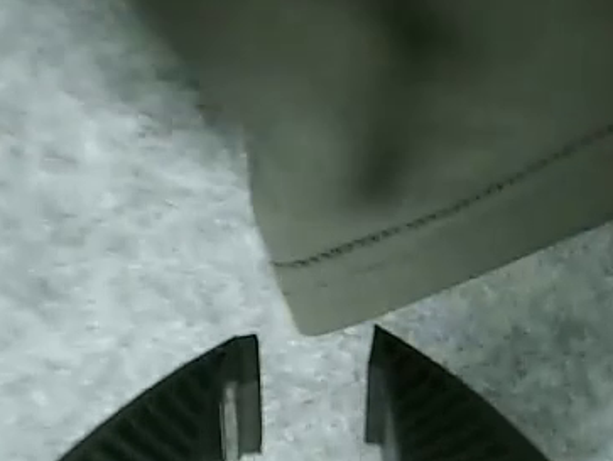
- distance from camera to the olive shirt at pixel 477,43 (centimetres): 13
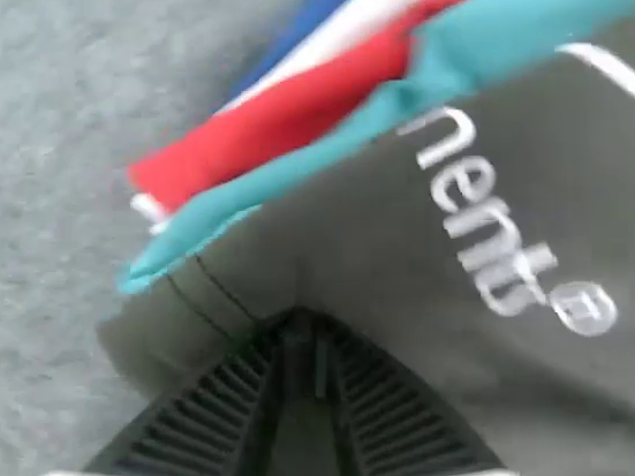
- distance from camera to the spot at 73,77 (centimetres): 18
